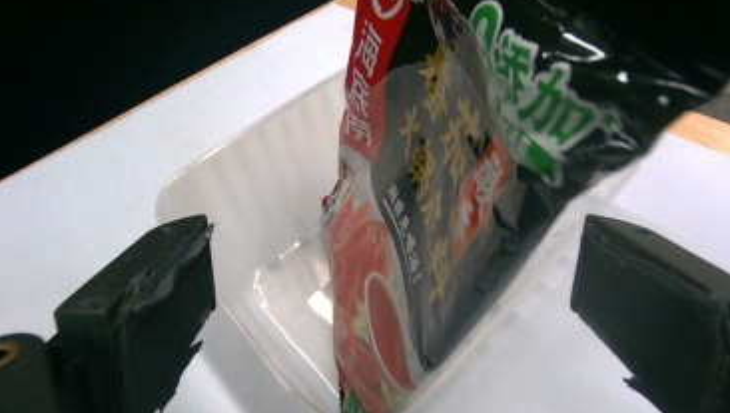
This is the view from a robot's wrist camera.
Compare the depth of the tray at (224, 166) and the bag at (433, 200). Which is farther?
the tray
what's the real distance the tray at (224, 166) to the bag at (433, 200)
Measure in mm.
around 132 mm
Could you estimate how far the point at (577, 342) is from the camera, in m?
around 0.229 m
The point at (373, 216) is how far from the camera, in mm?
around 173 mm
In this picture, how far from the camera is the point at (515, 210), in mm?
around 78 mm
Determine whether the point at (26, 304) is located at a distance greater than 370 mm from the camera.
no
